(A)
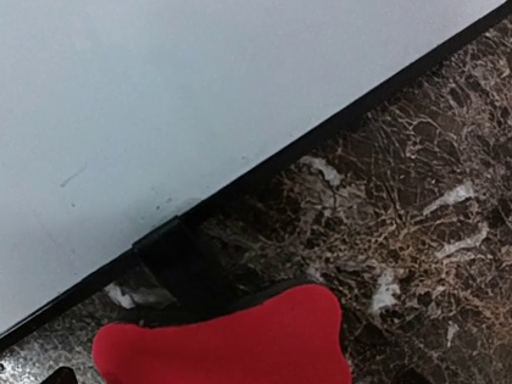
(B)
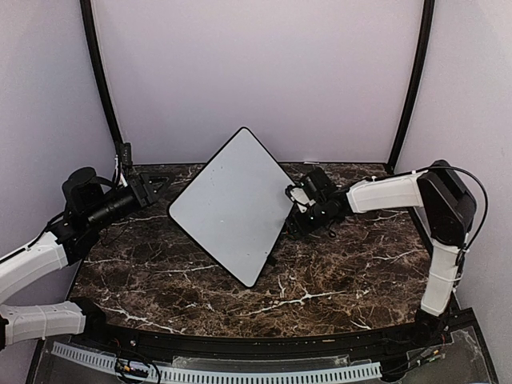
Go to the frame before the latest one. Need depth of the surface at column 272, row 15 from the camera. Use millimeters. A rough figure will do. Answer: Approx. 83 mm.
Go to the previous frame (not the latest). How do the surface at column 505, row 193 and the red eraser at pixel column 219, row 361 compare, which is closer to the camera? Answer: The red eraser at pixel column 219, row 361.
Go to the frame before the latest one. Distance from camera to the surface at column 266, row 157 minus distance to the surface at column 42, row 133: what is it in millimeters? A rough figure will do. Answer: Approx. 29 mm.
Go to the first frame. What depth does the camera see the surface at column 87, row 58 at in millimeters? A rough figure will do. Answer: Approx. 71 mm.
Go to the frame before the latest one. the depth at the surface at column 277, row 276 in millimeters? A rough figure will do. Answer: Approx. 129 mm.
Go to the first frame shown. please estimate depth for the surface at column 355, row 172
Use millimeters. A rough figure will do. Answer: Approx. 135 mm.
